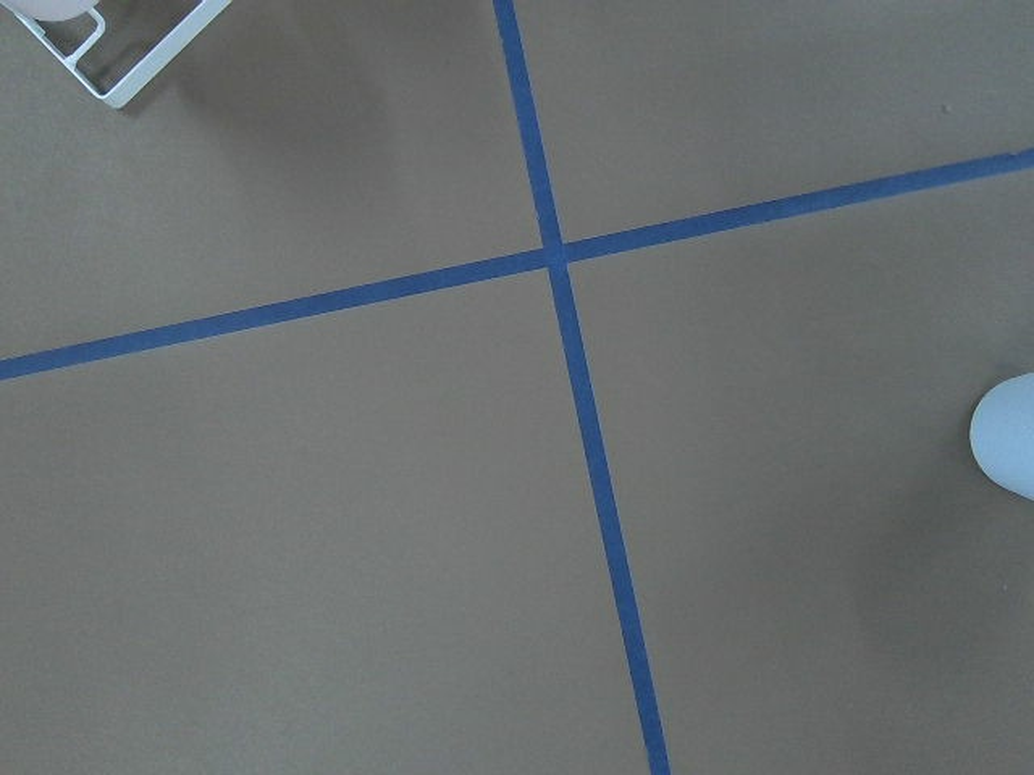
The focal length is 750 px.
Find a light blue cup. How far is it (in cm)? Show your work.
Location: (1004, 438)
Edges: (1000, 383), (1000, 486)
Size in pixels = 486 - 383 = 103 px
Actual size ~ 5.0 cm
Depth = focal length * actual size / size in pixels = 750 * 5.0 / 103 = 36.4 cm
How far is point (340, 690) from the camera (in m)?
0.380
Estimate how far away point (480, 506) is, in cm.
37.8
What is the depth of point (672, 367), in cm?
37.6
